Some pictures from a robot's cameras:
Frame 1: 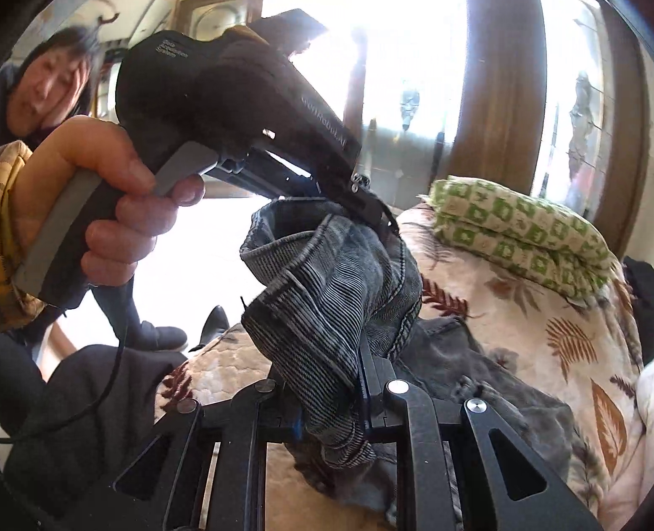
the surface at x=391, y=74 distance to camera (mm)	1033
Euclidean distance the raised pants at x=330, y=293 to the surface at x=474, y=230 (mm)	472
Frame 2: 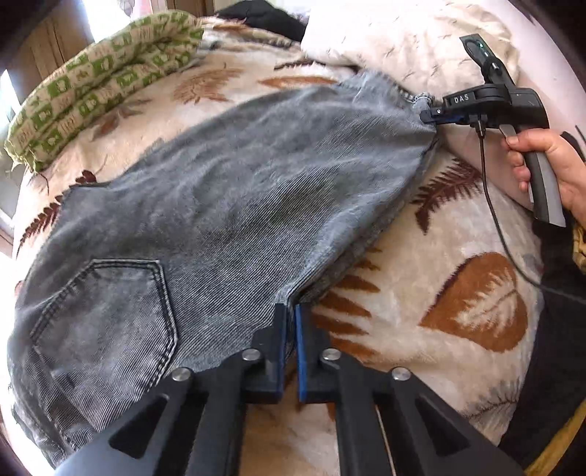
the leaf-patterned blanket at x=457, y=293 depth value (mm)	147
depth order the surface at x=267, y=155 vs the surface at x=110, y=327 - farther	surface at x=267, y=155
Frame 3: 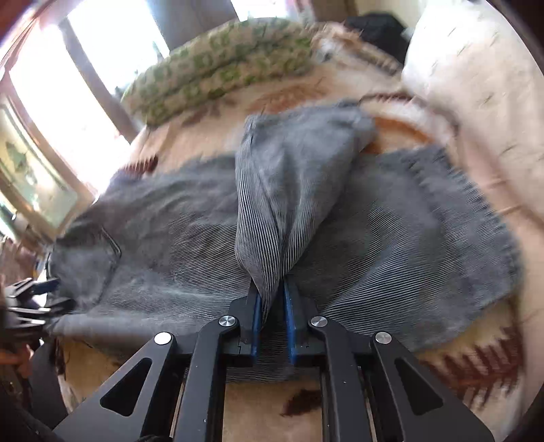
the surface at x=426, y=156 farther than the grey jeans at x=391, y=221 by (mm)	22
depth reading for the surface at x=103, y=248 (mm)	180
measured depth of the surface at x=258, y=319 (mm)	85
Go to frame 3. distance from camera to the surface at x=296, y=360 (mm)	65
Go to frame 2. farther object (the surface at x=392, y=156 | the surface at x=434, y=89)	surface at x=434, y=89
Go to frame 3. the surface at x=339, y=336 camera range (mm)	67
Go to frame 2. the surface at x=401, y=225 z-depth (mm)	173
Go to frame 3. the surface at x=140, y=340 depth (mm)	108
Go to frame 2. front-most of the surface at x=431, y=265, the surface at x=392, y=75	surface at x=431, y=265
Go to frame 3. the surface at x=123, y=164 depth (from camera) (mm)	370
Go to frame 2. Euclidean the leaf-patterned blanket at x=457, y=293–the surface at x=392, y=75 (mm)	314
